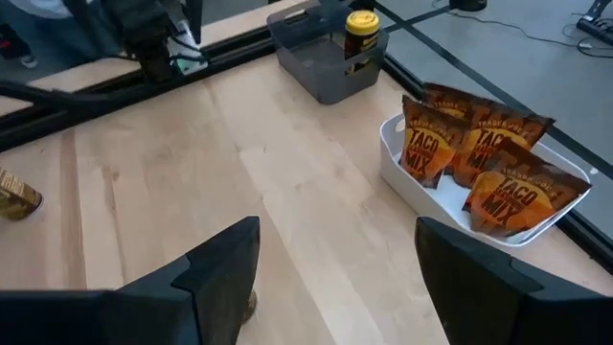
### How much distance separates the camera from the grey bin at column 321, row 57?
60.1 centimetres.

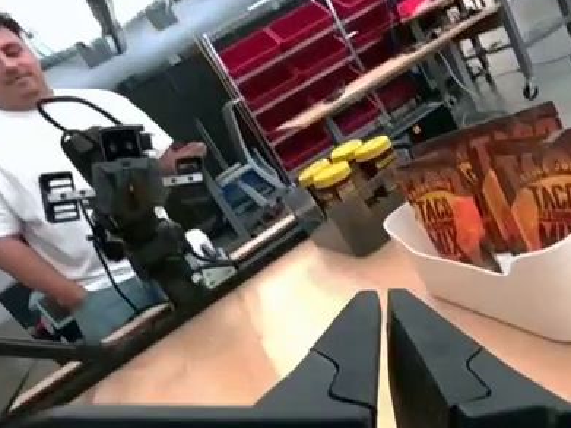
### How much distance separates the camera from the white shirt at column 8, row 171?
106.8 centimetres.

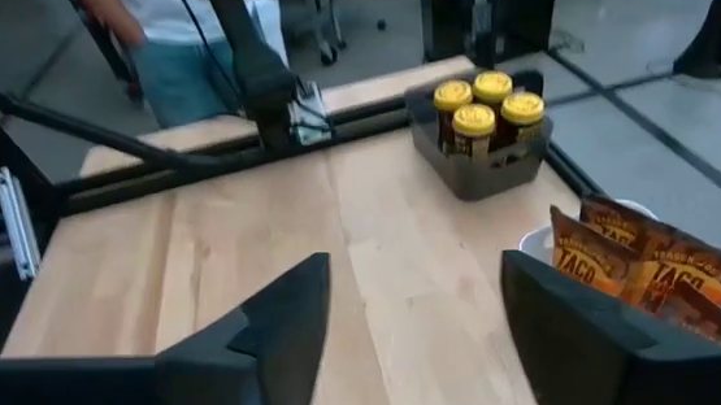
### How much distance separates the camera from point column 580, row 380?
7.0 centimetres.

